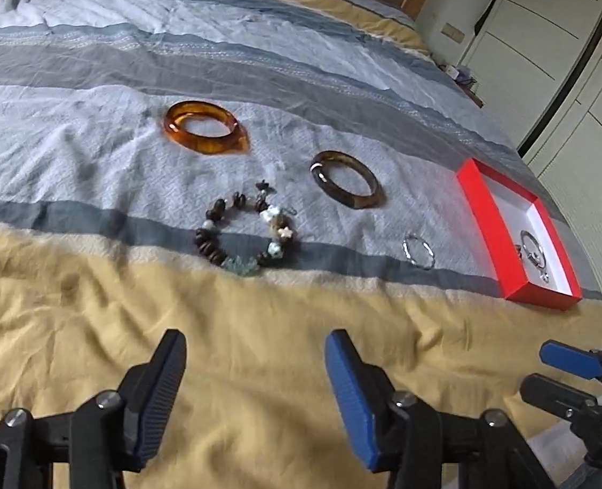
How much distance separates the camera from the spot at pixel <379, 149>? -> Roughly 0.387 m.
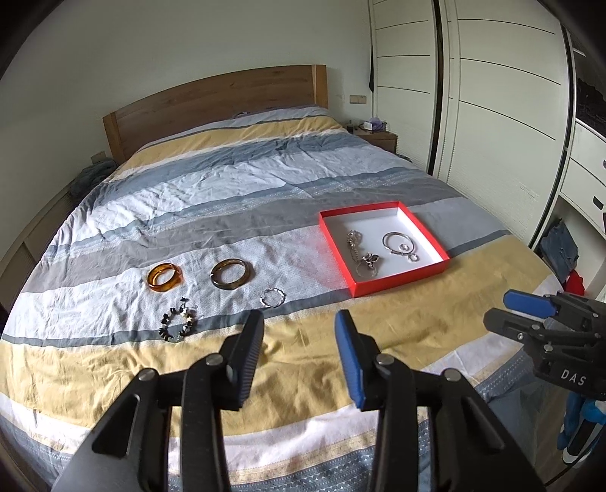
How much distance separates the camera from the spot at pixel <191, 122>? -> Roughly 1.427 m.
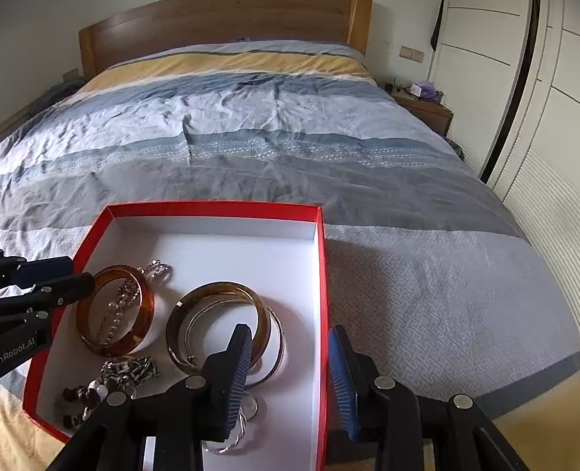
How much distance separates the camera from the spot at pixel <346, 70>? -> Roughly 1.001 m.
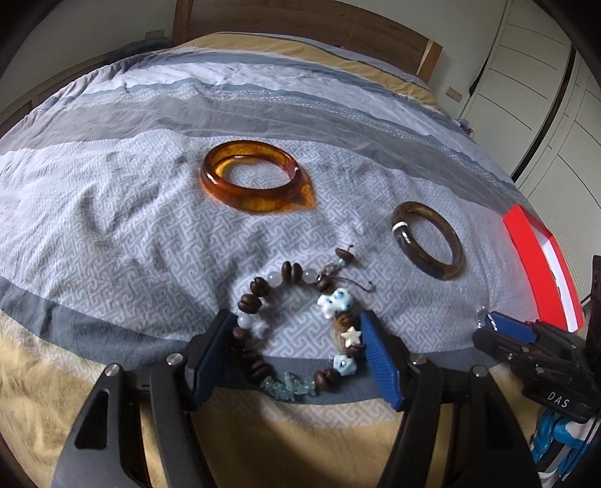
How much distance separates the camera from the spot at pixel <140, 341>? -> Roughly 0.080 m.
